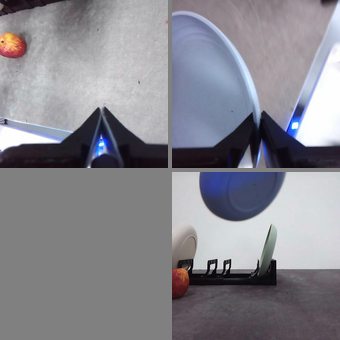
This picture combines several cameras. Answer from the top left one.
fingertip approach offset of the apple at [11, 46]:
35.3 cm.
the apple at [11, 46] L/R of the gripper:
Left.
